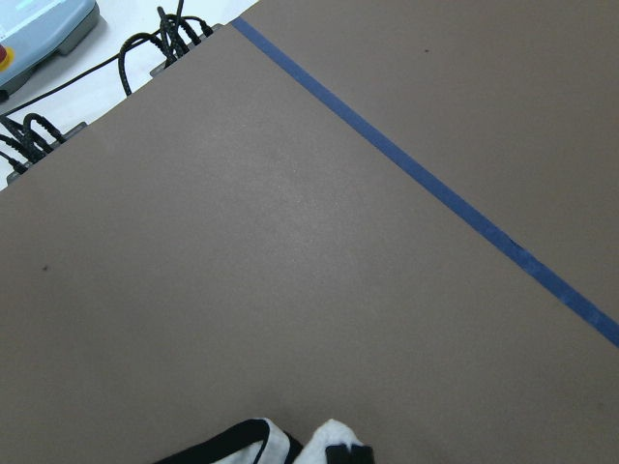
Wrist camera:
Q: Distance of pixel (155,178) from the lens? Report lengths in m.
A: Roughly 0.308 m from the viewpoint.
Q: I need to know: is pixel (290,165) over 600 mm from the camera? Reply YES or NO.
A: NO
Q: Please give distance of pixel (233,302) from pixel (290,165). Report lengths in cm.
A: 9.7 cm or so.
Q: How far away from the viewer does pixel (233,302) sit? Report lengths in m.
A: Estimated at 0.263 m.
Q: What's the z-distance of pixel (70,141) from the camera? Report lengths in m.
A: Somewhere near 0.333 m.
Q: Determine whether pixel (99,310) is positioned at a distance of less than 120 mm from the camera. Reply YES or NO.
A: NO
